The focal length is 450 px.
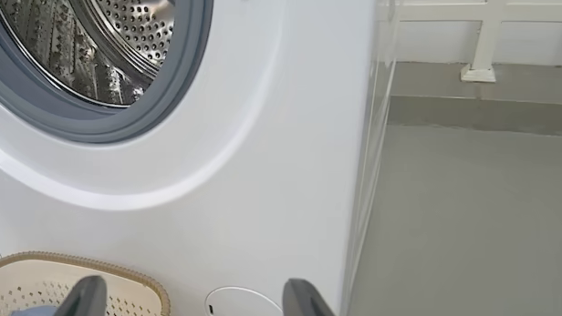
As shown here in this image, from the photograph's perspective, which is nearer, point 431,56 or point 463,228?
point 463,228

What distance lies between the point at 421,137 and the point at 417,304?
520 mm

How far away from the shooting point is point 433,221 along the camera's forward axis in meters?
0.824

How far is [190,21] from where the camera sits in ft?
1.236

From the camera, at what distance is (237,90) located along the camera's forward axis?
39.8 centimetres

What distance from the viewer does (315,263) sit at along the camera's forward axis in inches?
17.74

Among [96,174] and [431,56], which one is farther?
[431,56]

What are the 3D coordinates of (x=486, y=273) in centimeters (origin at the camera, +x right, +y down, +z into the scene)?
(29.2, 17.0, 71.5)

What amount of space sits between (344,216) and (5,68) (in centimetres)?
40.3

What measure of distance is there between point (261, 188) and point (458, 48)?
912 millimetres

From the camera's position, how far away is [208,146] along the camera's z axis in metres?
0.434

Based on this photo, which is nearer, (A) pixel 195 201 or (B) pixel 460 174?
(A) pixel 195 201

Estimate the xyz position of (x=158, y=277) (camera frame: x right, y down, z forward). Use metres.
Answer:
(-0.150, 0.147, 0.533)

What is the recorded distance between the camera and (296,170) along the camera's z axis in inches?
15.88

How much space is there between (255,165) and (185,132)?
0.261 feet

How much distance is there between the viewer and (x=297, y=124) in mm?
382

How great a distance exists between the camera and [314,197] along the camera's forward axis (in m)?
0.412
